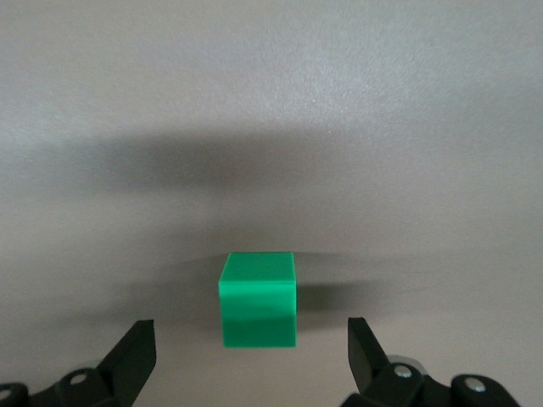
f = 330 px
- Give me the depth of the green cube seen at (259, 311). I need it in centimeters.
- 14.9 centimetres
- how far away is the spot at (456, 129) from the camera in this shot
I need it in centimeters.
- 16.0 centimetres
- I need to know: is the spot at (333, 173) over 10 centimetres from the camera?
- yes
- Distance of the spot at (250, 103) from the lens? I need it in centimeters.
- 15.9 centimetres
